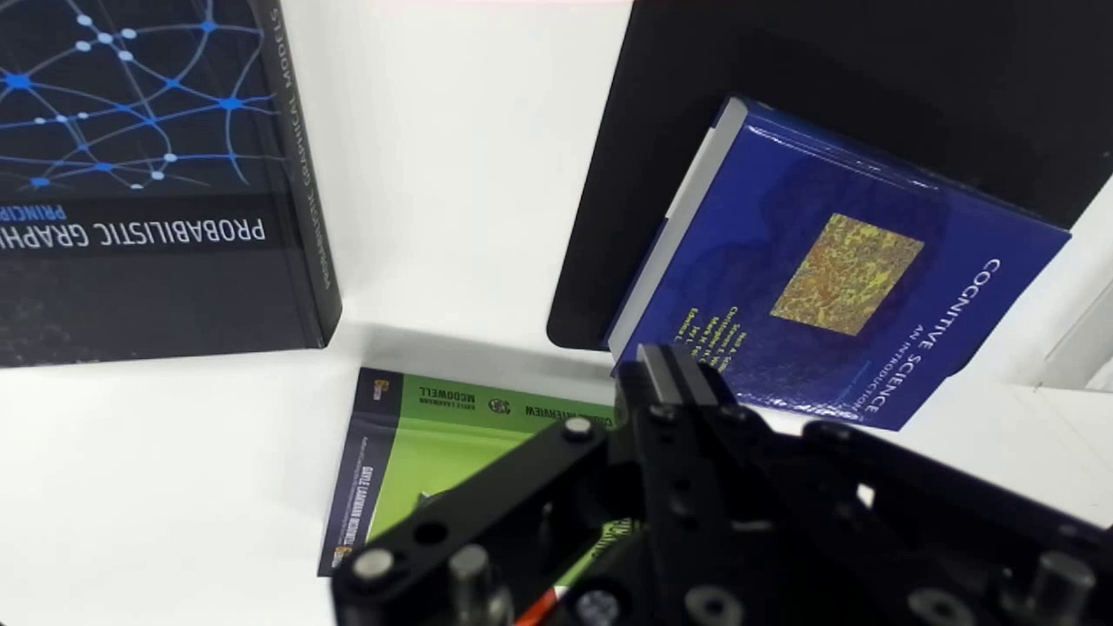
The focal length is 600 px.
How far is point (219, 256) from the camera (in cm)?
30.0
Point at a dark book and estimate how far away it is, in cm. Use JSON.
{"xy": [168, 257], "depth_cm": 29.7}
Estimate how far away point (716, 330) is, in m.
0.385
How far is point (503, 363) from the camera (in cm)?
42.8
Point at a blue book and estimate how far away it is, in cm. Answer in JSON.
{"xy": [836, 272], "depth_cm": 37.4}
